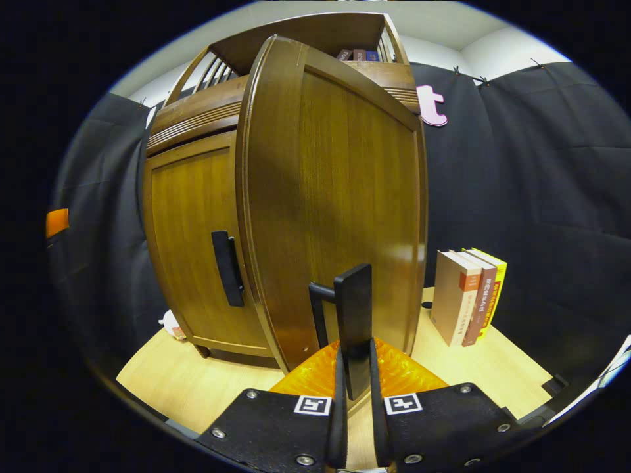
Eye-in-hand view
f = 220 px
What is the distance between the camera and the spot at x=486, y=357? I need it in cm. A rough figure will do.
33 centimeters.
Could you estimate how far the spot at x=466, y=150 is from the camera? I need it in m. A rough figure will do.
Its depth is about 0.76 meters.
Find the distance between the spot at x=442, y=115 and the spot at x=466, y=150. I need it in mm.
My estimate is 241 millimeters.
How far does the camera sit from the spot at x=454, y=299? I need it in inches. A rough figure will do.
That's 17 inches.
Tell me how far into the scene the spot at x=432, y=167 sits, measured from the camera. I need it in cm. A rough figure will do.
Roughly 80 centimeters.
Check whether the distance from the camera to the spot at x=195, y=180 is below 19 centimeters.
No.
